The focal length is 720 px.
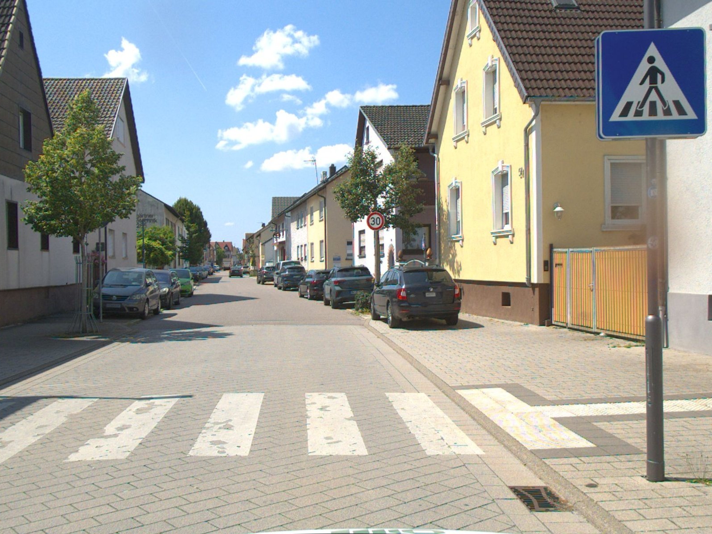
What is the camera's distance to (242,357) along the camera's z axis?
12675mm

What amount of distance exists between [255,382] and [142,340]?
25.7ft

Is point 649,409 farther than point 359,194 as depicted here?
No

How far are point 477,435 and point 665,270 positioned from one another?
24.1ft

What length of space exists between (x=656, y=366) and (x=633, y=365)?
0.33m

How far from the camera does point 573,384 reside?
30.3 feet

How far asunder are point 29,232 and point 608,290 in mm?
16170

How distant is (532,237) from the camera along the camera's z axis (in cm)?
1740

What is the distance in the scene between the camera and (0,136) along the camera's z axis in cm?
1906

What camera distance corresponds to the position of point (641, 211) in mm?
17672

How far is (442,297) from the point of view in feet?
56.8

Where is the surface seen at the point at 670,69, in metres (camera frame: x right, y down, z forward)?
(2.25, -1.35, 5.15)

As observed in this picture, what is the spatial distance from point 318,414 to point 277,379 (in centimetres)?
258

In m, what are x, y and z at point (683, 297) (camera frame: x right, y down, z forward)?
(5.55, 0.49, 12.23)

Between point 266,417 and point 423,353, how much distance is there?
571 centimetres

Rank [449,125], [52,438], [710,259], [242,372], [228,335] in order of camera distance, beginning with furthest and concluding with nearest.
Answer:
[449,125]
[228,335]
[710,259]
[242,372]
[52,438]

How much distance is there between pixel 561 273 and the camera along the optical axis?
16762 mm

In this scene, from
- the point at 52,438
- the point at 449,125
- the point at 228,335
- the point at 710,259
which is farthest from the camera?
the point at 449,125

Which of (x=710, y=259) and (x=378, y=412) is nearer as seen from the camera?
(x=378, y=412)

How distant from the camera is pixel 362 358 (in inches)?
495

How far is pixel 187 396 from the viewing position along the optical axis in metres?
8.82

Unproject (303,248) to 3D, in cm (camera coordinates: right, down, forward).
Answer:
(-444, -148, 6066)

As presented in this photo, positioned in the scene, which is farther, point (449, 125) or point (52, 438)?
point (449, 125)
